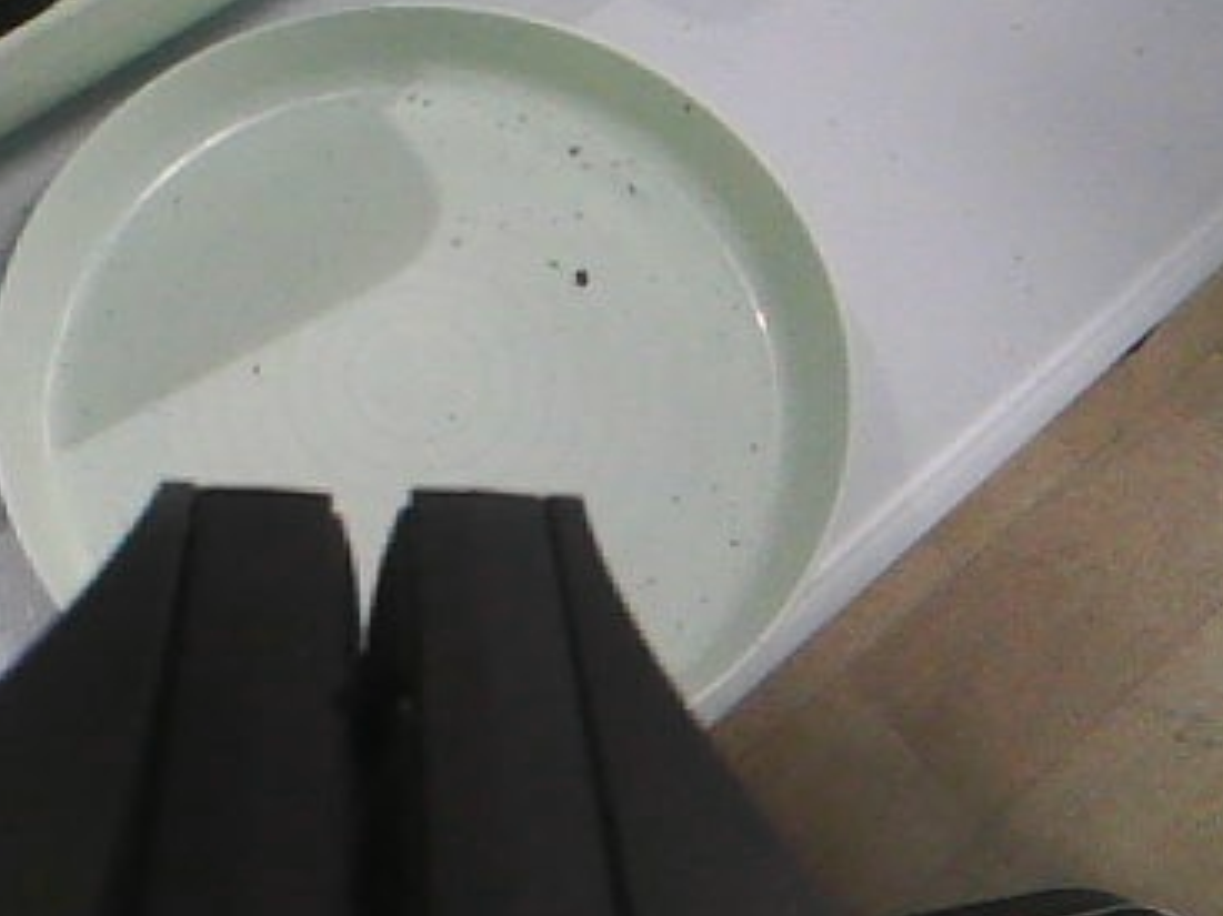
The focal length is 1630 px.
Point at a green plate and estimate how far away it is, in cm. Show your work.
Pixel: (374, 258)
Edges: (12, 268), (846, 391)
Span in pixels = √((846 − 12)² + (391 − 268)²) = 843 px
True span ≈ 18.4 cm
Distance from the camera = focal length × true span ÷ span in pixels = 1630 × 18.4 ÷ 843 = 35.6 cm
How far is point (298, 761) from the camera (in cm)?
8.5
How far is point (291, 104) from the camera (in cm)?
40.0
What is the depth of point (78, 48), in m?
0.362
